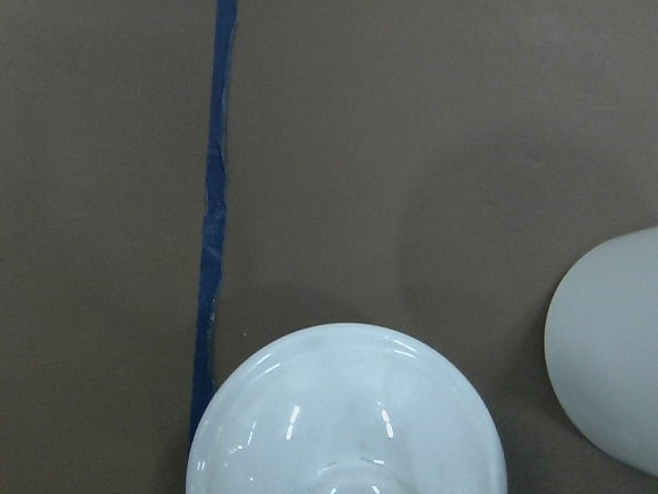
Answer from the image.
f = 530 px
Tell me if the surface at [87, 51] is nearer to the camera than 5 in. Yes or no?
No

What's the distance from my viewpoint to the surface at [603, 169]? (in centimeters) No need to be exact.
Approx. 24 cm

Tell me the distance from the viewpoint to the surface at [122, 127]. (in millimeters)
Approx. 229 mm

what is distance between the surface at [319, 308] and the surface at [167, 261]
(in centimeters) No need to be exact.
Approx. 7 cm

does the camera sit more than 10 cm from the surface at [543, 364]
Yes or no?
Yes

